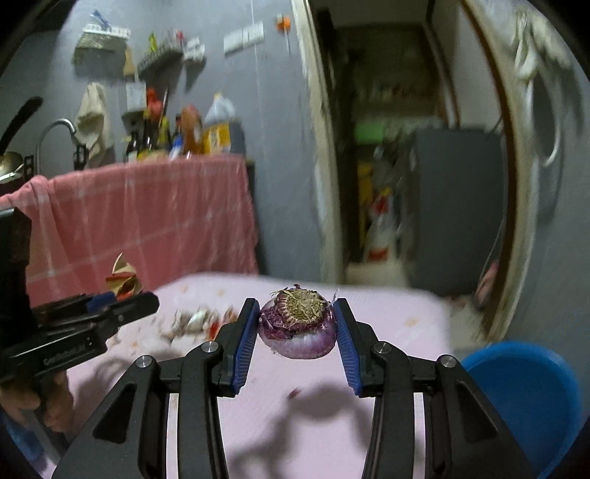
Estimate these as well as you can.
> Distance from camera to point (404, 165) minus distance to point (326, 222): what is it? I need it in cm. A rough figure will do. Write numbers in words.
Forty-one centimetres
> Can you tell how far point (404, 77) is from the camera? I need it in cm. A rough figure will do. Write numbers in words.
One hundred thirty-four centimetres
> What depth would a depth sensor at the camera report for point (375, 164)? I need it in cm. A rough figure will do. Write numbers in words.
One hundred forty-seven centimetres
